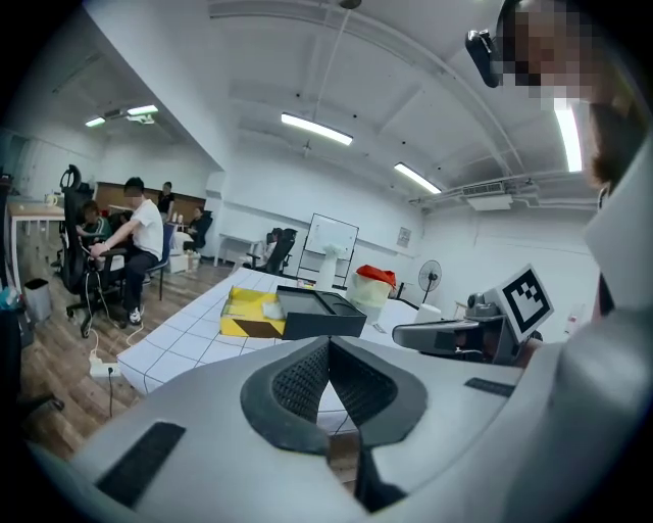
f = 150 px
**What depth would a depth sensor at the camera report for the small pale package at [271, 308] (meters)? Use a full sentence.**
The small pale package at [271, 308] appears at a camera distance of 0.47 meters.

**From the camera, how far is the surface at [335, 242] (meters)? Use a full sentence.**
The surface at [335, 242] appears at a camera distance of 3.73 meters.

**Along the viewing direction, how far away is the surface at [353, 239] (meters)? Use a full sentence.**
The surface at [353, 239] appears at a camera distance of 3.81 meters.

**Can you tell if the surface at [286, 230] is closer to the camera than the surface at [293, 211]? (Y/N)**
Y

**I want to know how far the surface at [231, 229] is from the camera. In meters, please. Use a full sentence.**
From where the picture was taken, the surface at [231, 229] is about 3.21 meters away.

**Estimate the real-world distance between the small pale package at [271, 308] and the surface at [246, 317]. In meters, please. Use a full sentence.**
distance from the small pale package at [271, 308] to the surface at [246, 317] is roughly 0.09 meters

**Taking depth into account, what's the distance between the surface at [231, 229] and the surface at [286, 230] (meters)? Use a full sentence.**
The direct distance between the surface at [231, 229] and the surface at [286, 230] works out to 1.90 meters.

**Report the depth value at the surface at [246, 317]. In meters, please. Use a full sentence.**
Relative to the camera, the surface at [246, 317] sits at a depth of 0.40 meters.

